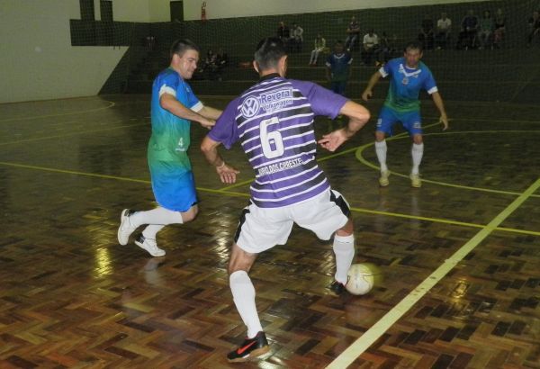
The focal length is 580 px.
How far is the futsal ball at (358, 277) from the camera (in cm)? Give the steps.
Edge pixels: (360, 263), (360, 295)
True size ≈ 25.4 cm
Apparent size = 295 - 263 = 32 px
Distance = focal length * true size / apparent size = 580 * 25.4 / 32 = 460.4 cm
